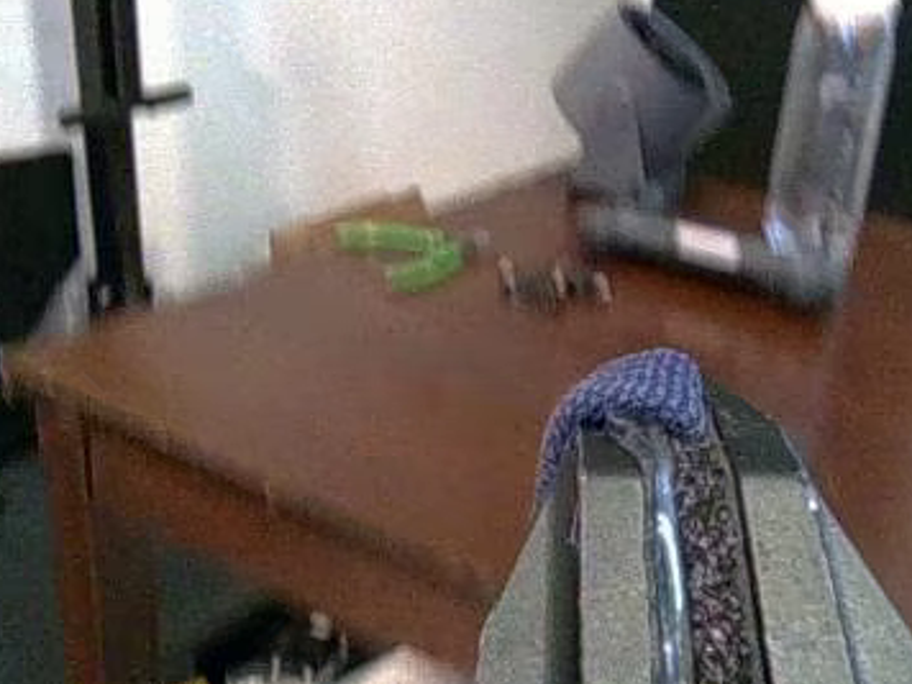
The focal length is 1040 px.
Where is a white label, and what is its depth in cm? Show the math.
Position in the image: (713, 247)
Edges: (675, 238), (740, 254)
Apparent size = √((740 - 675)² + (254 - 238)²) = 67 px
True size ≈ 4.6 cm
Distance = focal length × true size / apparent size = 1040 × 4.6 / 67 = 71.4 cm
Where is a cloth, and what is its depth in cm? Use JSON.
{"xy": [654, 388], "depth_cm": 9.7}
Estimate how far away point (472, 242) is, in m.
0.79
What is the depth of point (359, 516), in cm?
45.0
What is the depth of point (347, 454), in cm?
49.6
